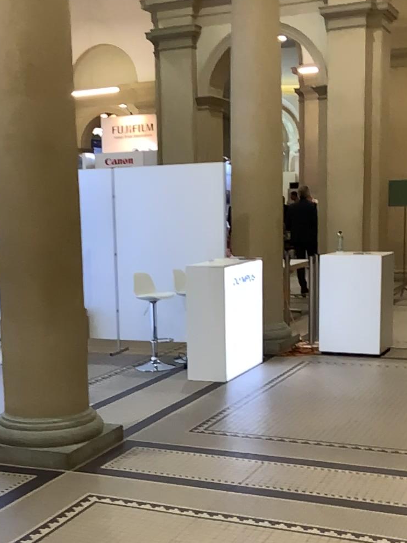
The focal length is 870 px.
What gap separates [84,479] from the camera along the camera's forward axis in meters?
4.71

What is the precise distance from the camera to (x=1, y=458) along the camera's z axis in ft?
15.9

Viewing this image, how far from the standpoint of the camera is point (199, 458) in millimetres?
4930

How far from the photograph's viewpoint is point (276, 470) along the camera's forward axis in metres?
4.73
